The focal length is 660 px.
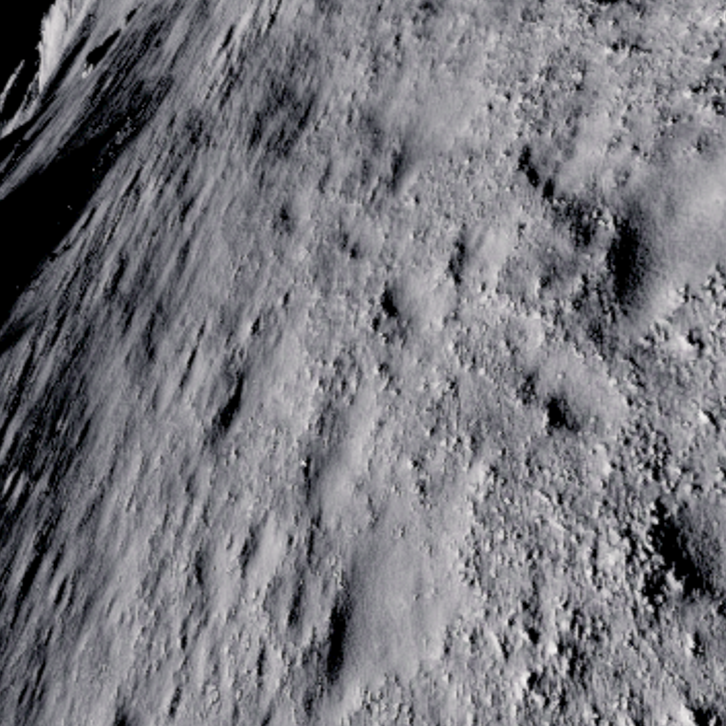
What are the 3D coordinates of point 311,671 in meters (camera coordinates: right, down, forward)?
(-0.53, 2.79, 6.47)

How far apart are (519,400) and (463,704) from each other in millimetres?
2337

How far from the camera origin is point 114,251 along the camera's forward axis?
58.6 ft

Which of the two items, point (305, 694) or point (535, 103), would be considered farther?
point (535, 103)

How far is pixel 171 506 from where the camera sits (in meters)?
9.69

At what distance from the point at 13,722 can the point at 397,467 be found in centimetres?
827

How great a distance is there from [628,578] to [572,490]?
0.71 m

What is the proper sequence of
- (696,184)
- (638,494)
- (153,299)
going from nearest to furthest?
(638,494) → (696,184) → (153,299)

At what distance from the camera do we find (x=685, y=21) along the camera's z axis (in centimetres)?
623

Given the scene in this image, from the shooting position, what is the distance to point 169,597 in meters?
8.76

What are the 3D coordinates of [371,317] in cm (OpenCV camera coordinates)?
(6, -58, 801)

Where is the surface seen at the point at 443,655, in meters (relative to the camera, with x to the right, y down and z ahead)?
(0.57, 2.20, 5.54)

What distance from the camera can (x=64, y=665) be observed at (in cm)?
1007

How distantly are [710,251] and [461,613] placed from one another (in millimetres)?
3330

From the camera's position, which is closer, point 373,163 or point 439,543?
point 439,543

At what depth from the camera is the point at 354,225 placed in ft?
30.1

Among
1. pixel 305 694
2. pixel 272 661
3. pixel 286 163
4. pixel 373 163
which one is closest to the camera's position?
pixel 305 694

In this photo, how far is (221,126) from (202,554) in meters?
11.4

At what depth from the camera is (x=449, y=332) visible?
6.92 meters

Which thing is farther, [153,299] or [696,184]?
[153,299]

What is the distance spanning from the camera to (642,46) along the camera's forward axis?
6.50 meters

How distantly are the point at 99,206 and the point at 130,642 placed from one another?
16.7m

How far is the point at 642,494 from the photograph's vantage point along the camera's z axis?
4910 mm
